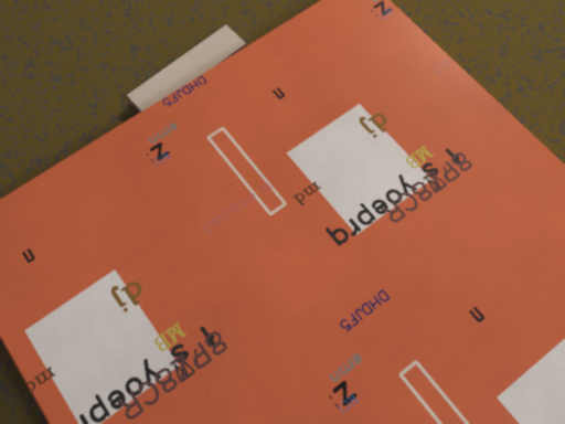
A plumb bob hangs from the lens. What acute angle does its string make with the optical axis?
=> 23 deg
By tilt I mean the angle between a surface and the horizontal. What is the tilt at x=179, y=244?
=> 0 deg
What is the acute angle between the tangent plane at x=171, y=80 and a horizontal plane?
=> 0 deg
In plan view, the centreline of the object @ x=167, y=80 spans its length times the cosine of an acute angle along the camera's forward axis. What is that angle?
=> 52 deg
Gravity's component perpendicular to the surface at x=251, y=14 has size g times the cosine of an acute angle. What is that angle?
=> 0 deg
